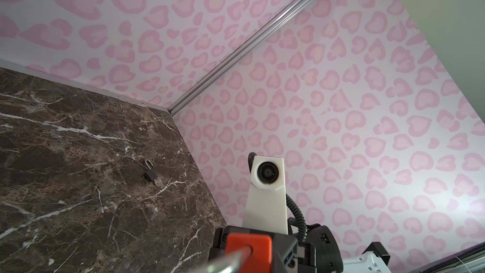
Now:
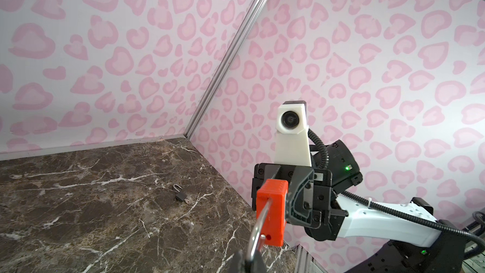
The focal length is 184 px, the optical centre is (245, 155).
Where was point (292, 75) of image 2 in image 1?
[298, 94]
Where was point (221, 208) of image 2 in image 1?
[189, 201]
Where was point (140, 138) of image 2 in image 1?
[119, 94]
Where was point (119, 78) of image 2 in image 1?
[121, 15]
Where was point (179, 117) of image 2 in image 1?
[170, 89]
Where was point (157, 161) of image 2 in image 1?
[132, 127]
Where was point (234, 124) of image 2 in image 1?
[226, 119]
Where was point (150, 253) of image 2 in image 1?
[99, 232]
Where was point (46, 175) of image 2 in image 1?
out of view
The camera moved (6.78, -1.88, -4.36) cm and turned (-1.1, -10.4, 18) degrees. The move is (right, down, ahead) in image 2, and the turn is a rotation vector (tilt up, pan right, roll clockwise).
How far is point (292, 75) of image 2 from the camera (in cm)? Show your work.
Match in image 1: (298, 94)
Lens distortion: small, but non-square pixels can throw off triangulation
Depth ≈ 73.0 cm
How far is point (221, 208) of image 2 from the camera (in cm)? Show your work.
Match in image 1: (189, 201)
Lens distortion: small
With the camera's turn undone = (189, 201) rotated by (1.1, 10.4, -18) degrees = (239, 205)
Shift in x = 239 − 221 = 18 px
Pixels from centre = 239 − 245 = -6 px
Depth = (focal length × move right − pixels from centre × move ahead) ÷ shift = (184 × 6.78 − (-6) × (-4.36)) ÷ 18 = (1247.52 − 26.16) ÷ 18 = 1221.36 ÷ 18 = 67.9 cm
